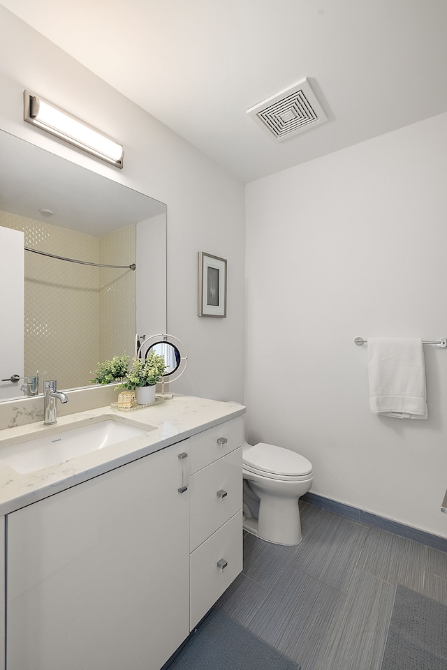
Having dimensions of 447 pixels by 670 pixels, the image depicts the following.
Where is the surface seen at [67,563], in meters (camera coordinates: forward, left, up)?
(0.82, 0.40, -0.58)

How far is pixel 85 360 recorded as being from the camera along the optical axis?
58.2 inches

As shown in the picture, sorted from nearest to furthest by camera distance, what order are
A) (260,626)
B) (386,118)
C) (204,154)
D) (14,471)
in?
(14,471)
(260,626)
(386,118)
(204,154)

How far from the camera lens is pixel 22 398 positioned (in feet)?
4.12

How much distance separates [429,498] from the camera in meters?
1.84

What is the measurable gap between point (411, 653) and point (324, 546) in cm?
63

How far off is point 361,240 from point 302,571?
1.92m

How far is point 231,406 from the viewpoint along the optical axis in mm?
1548

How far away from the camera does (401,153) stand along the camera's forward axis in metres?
1.90

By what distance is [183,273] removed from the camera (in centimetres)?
201

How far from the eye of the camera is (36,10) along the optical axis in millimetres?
1203

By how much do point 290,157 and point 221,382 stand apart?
1627mm

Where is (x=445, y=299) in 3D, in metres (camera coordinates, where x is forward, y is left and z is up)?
(1.78, -1.23, 0.19)

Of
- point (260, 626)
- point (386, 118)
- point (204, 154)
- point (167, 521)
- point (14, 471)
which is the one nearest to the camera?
point (14, 471)

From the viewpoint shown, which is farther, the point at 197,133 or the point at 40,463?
the point at 197,133

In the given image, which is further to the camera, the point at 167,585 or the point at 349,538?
the point at 349,538

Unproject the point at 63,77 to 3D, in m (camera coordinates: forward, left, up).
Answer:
(1.38, 0.68, 1.10)

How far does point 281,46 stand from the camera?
1.36m

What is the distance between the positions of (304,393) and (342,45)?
6.21 feet

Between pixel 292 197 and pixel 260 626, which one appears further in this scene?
pixel 292 197

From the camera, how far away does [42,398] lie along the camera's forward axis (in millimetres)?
1303

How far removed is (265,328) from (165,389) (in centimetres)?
96

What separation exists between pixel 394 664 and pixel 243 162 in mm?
2682
